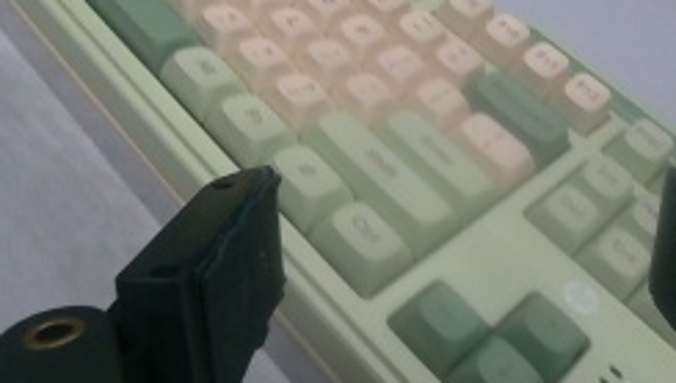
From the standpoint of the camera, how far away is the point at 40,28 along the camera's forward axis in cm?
21.0

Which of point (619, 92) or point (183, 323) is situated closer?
point (183, 323)

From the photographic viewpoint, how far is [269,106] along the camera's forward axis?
18.3 centimetres

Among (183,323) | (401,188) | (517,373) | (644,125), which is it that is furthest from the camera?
(644,125)

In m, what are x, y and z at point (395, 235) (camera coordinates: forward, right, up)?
(0.154, 0.015, -0.011)

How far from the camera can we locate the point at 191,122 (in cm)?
17.7

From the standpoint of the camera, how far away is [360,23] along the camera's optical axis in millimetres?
209

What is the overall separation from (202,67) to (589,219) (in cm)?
12.1

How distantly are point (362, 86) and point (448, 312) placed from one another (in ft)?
0.26

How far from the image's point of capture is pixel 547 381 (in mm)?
138

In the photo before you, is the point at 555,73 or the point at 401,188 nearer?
the point at 401,188

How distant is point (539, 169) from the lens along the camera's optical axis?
0.18 m

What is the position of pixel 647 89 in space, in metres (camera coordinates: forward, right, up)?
(0.284, 0.156, 0.052)

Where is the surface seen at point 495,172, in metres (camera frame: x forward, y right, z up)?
(0.176, 0.048, 0.006)

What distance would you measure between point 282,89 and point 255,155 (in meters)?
0.02

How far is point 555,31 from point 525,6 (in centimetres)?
2.3

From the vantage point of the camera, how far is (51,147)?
188 mm

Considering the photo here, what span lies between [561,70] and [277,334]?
0.431 ft

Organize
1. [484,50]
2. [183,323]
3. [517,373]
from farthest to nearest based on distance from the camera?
[484,50] → [517,373] → [183,323]

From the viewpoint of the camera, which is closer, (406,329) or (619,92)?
(406,329)

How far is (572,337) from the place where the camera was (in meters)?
0.14

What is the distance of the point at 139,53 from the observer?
0.626 feet

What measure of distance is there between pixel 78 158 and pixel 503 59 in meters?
0.14
